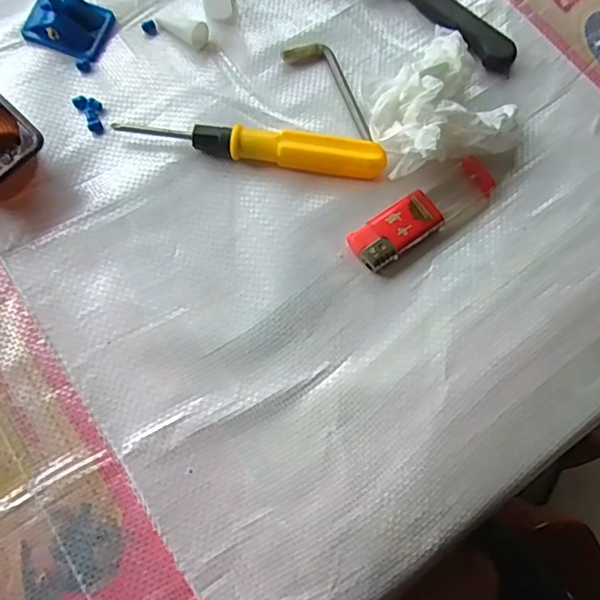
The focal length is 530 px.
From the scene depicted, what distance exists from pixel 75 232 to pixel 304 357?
0.137 m

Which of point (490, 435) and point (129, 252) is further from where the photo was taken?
point (129, 252)

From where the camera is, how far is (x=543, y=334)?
25.2 cm

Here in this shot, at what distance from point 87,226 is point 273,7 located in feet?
0.572

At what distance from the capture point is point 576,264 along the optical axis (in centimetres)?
26.5

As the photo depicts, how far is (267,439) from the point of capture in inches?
9.57

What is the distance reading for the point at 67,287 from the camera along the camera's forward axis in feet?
0.876

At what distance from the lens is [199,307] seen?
0.264 m

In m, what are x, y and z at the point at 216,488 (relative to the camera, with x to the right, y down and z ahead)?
(-0.038, 0.085, 0.238)

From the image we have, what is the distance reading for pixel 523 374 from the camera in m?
0.247

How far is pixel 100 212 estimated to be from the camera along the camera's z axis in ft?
0.914

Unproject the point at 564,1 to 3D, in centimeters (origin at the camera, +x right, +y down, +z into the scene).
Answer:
(16.3, -18.4, 32.3)

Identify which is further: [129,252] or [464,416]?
[129,252]

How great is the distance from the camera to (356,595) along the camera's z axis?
0.727 ft

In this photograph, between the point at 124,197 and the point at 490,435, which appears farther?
the point at 124,197

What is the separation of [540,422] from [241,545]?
0.146m

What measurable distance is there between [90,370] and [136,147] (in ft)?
0.406

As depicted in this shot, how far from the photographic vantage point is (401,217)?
0.266 m

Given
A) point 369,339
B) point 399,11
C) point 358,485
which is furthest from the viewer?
point 399,11

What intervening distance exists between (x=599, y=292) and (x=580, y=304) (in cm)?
1.2

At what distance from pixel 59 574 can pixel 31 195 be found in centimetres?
18.8

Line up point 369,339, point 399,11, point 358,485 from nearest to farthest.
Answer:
point 358,485 < point 369,339 < point 399,11

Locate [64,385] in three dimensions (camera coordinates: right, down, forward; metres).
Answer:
(-0.112, 0.041, 0.250)
